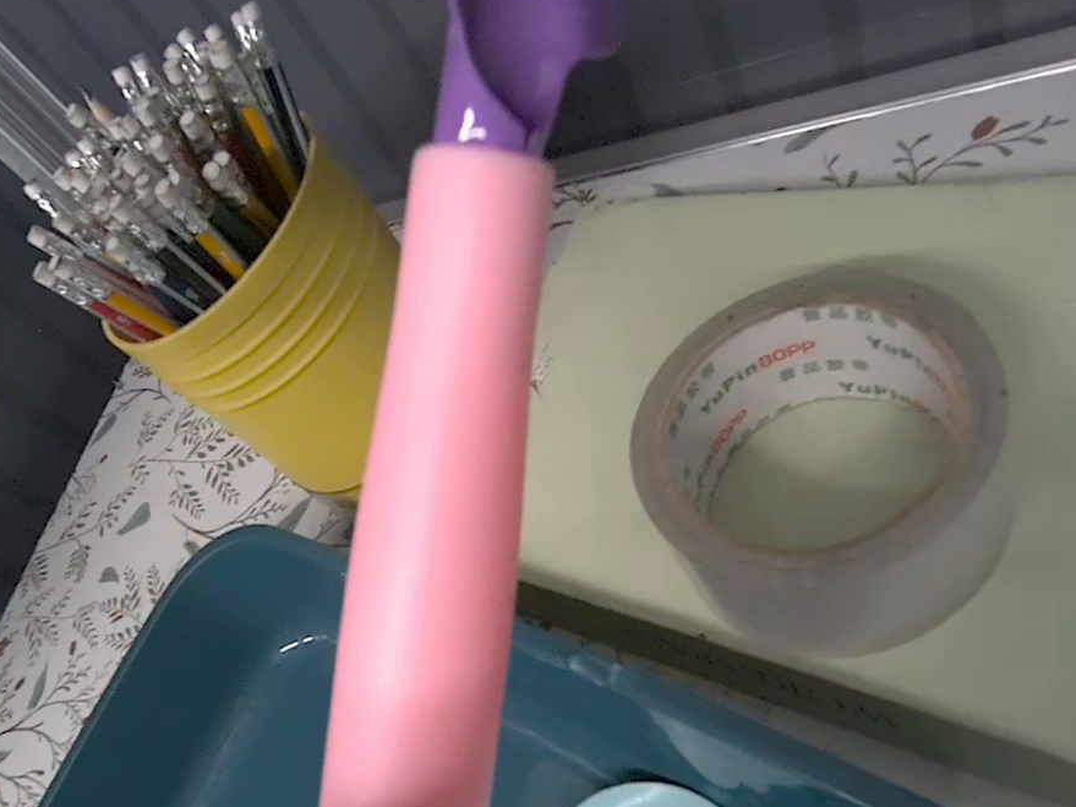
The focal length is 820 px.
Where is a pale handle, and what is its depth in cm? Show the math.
Position in the image: (437, 538)
Endpoints: (353, 546), (517, 566)
Size in pixels = √((517 - 353)² + (566 - 546)²) = 165 px
Physical size ≈ 2.0 cm
Depth = focal length × physical size / size in pixels = 820 × 2.0 / 165 = 9.9 cm
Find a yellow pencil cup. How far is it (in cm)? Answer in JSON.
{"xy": [282, 360], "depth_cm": 31.4}
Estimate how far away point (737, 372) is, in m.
0.264
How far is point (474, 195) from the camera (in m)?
0.095
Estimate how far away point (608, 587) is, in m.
0.291
